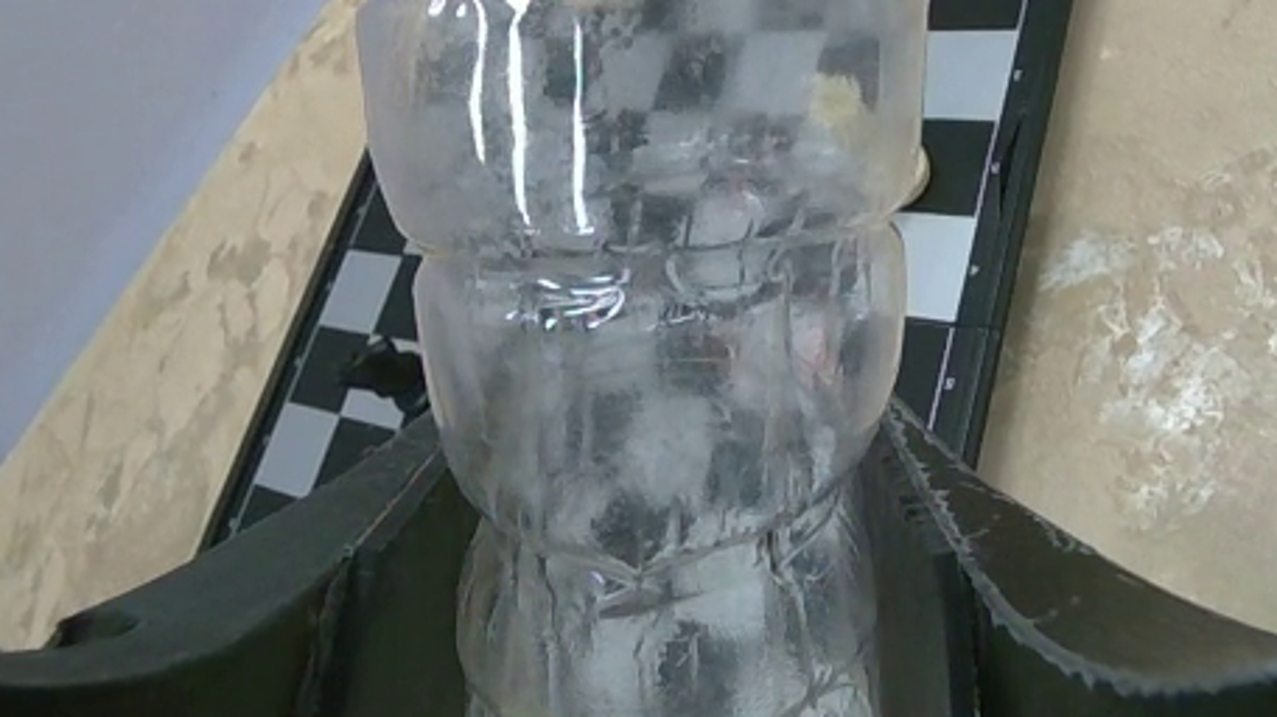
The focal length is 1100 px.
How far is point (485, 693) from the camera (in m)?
0.105
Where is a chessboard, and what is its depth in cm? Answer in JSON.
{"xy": [345, 385], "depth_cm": 40.8}
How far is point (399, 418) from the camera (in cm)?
43.0
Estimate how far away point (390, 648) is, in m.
0.089
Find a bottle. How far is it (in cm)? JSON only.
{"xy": [639, 32], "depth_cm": 8.9}
